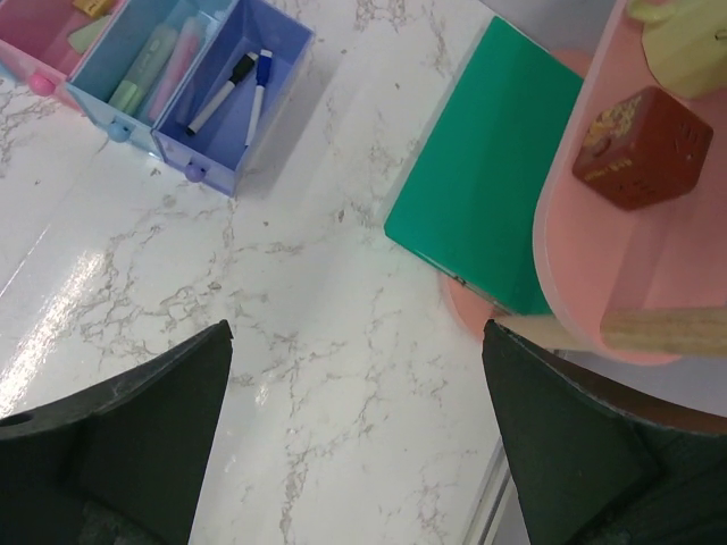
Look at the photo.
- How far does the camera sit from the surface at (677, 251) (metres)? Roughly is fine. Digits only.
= 0.35
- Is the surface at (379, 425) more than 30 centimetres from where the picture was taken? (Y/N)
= Y.
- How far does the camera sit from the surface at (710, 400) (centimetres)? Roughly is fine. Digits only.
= 39
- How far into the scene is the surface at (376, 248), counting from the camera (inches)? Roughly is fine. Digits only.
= 19
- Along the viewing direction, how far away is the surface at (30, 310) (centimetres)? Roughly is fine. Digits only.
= 40
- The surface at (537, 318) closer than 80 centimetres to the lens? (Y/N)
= Y.
